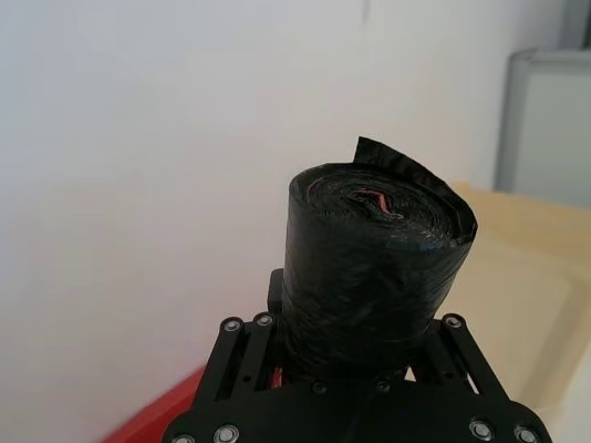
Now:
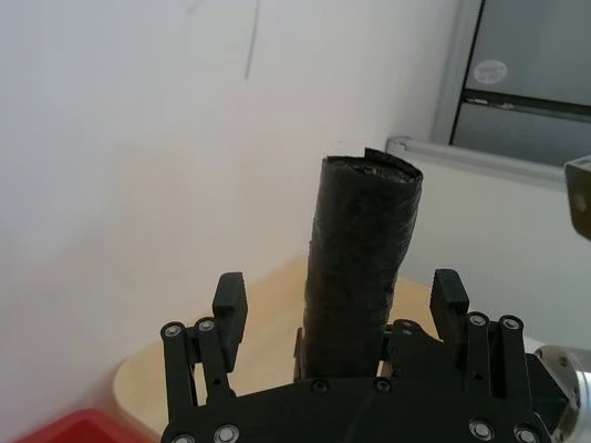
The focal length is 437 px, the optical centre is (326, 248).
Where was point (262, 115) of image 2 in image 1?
[381, 56]
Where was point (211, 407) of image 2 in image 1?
on the gripper
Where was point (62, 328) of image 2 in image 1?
[243, 266]
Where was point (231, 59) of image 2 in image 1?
[348, 6]
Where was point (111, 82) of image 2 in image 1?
[253, 51]
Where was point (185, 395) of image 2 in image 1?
on the gripper
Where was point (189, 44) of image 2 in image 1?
[311, 1]
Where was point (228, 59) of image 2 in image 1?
[345, 7]
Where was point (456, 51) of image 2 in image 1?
out of view
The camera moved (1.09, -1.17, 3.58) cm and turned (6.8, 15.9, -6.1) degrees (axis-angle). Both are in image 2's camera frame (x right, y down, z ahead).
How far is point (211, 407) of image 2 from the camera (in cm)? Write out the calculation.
Same point in image 1: it moves with the camera, so can't triangulate
Estimated depth ≈ 11.4 cm
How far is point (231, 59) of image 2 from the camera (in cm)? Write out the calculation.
Same point in image 1: (348, 6)
Lens distortion: small
Without the rotation = (348, 6) rotated by (-6.8, -15.9, 6.1) degrees = (250, 64)
Parallax in x = 250 − 231 = 19 px
Pixels from centre = 250 − 326 = -76 px
Depth = (focal length × move right − pixels from centre × move ahead) / parallax = (437 × 1.09 − (-76) × 3.58) / 19 = (476.33 − (-272.08)) / 19 = 748.41 / 19 = 39.4 cm
